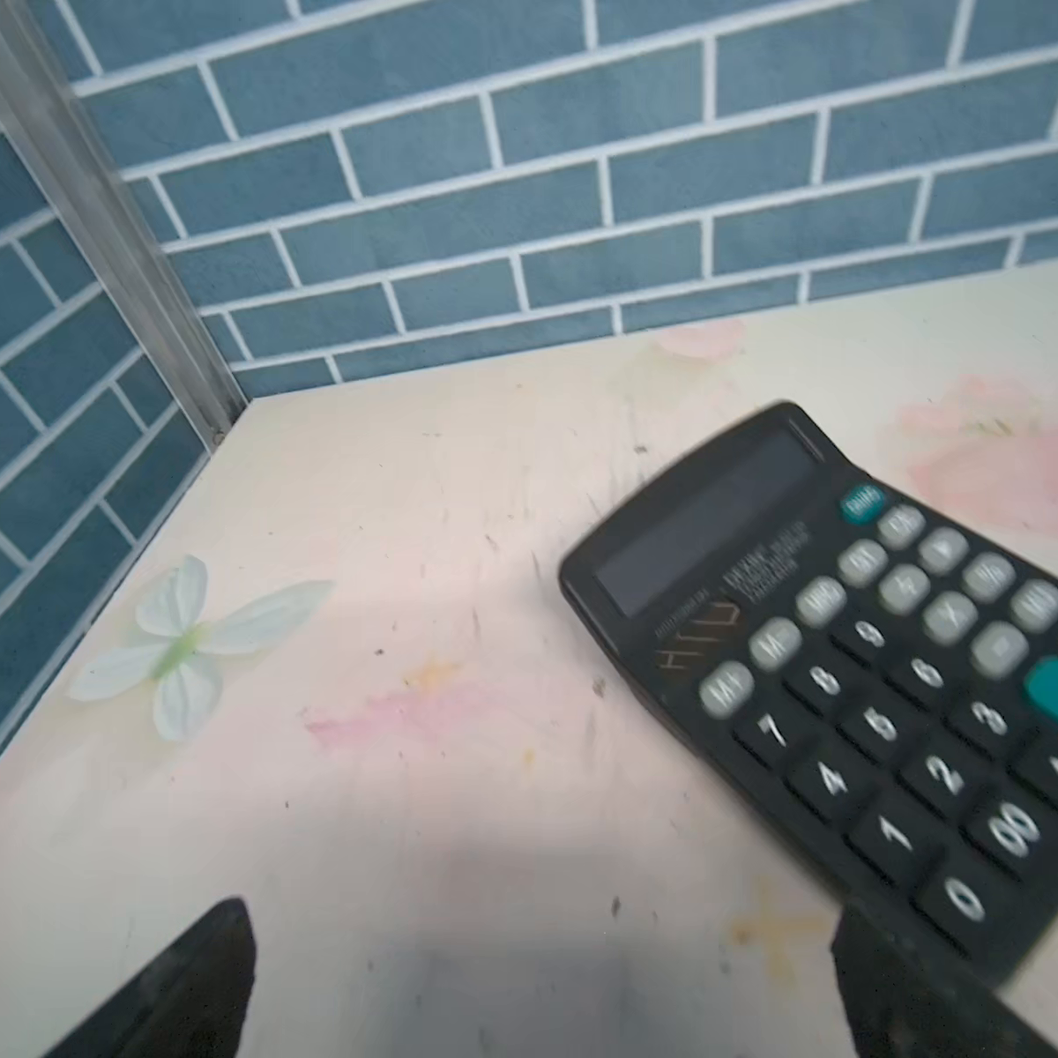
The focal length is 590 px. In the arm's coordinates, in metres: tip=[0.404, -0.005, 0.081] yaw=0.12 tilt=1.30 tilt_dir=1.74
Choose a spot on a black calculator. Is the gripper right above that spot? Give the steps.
Black calculator: at (936, 714)
Going straight down, the gripper lands at: (591, 1017)
Gap right in the image: about 0.096 m
Gap up in the image: about 0.055 m
Image right, in the arm's axes = (cos(yaw), sin(yaw)) = (cos(0.12), sin(0.12)) = (0.993, 0.120)
Image up, in the arm's axes = (-sin(yaw), cos(yaw)) = (-0.120, 0.993)
Move = gap right * image right + gap up * image up = 0.096 * (0.993, 0.120) + 0.055 * (-0.120, 0.993) = (0.089, 0.066) m
Goal = tip + move = (0.404, -0.005) + (0.089, 0.066) = (0.493, 0.061) m
Length of the move = sqrt(0.089^2 + 0.066^2) = 0.111 m
Lined up (within 0.02 m)? 0.111 >= 0.02, so no
